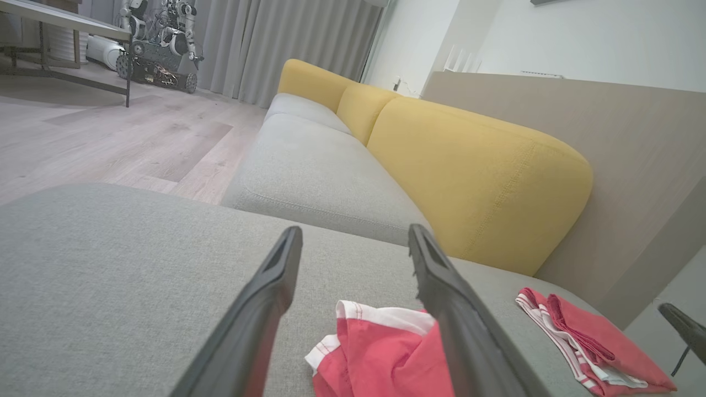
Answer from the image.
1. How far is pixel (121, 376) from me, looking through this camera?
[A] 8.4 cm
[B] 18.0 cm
B
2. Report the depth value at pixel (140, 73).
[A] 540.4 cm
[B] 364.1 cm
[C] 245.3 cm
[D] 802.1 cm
C
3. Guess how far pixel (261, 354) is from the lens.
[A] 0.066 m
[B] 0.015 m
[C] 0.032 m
A
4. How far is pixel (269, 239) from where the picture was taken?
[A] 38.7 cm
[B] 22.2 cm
A
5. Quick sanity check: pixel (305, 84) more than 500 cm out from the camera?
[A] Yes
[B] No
B
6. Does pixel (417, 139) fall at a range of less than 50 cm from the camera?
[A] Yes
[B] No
B
